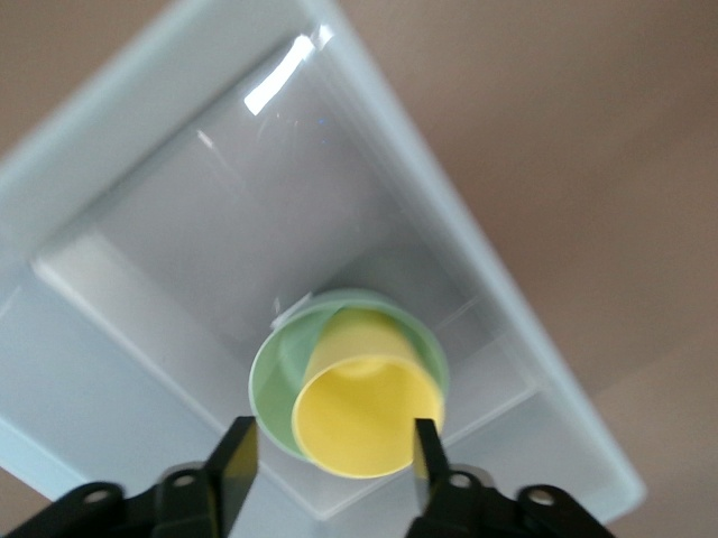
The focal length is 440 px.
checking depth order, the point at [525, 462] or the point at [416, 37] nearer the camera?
The point at [416, 37] is closer.
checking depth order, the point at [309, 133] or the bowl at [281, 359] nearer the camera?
The point at [309, 133] is closer.
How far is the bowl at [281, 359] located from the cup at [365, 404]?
It comes to 70mm.
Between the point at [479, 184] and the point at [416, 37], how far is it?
Somewhere around 93mm.
